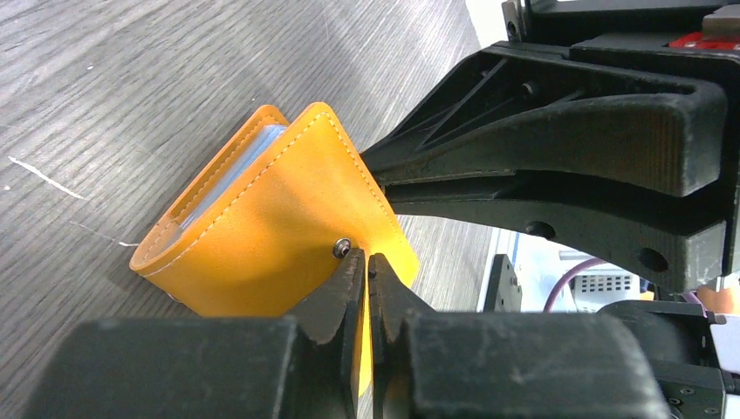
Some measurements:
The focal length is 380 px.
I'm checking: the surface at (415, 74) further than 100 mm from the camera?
yes
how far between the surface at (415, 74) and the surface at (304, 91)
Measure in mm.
121 mm
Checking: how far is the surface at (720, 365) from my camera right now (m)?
0.220 m
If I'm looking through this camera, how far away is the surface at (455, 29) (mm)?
344 mm
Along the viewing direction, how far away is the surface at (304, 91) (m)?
0.175 m
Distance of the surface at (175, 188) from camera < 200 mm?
yes
